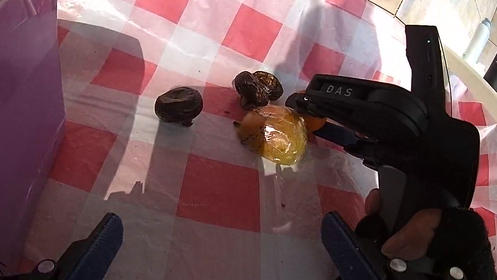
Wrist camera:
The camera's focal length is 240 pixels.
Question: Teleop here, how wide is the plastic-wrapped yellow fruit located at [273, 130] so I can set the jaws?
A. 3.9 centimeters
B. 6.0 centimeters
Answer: B

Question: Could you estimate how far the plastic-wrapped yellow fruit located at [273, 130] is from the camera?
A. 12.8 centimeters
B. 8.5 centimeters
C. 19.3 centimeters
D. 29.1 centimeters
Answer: C

